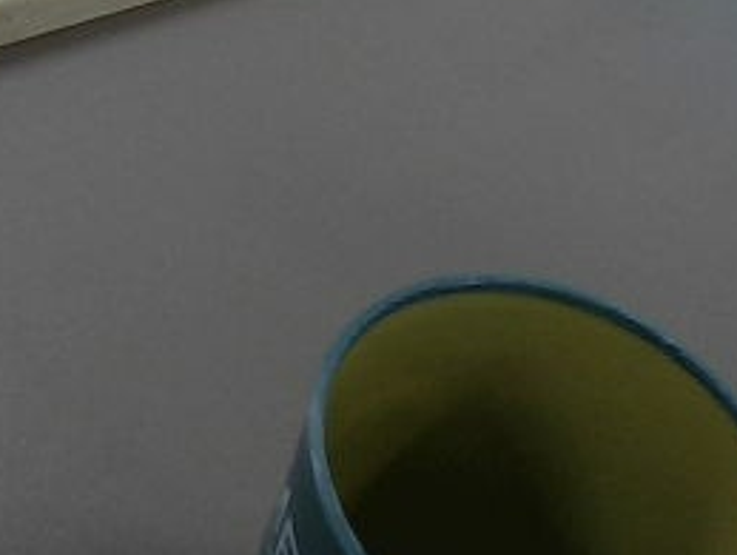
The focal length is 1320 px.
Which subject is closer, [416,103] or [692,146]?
[416,103]

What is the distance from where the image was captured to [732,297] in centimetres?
41.0

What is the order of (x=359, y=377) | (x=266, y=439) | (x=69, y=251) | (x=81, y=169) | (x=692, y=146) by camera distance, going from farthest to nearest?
(x=692, y=146) → (x=81, y=169) → (x=69, y=251) → (x=266, y=439) → (x=359, y=377)

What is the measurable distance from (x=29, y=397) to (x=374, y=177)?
0.443 feet

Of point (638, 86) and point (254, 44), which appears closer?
point (254, 44)

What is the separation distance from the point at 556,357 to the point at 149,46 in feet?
0.729

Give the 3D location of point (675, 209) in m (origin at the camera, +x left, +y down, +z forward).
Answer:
(-0.102, -0.023, 0.436)

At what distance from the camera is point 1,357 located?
31.5 cm

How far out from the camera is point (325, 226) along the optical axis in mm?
380

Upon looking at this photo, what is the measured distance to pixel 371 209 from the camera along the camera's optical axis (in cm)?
39.1

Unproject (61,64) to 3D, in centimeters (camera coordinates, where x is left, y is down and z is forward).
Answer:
(9.2, -6.4, 39.8)

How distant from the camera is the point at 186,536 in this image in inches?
11.60

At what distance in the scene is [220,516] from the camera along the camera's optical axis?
0.300 meters

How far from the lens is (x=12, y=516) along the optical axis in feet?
0.939

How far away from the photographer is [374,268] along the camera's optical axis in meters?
0.373

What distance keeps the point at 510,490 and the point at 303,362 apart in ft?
0.299

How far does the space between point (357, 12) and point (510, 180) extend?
0.092 metres

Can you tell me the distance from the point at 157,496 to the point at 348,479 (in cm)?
6.0

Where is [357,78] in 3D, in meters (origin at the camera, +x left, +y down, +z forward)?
(0.004, -0.066, 0.438)

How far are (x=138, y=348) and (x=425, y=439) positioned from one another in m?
0.099

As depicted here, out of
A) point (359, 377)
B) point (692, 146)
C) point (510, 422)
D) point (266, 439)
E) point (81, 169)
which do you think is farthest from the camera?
point (692, 146)

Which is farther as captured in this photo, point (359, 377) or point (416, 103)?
point (416, 103)

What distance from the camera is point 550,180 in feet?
1.403
